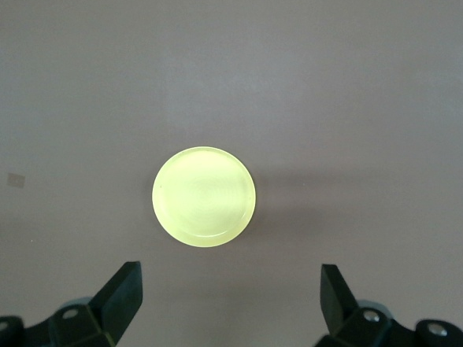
Operator: Give me the depth of the yellow plate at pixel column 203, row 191.
Robot: about 56.2 centimeters
Operator: For the next grasp on the yellow plate, shift left or shift right?
Robot: left
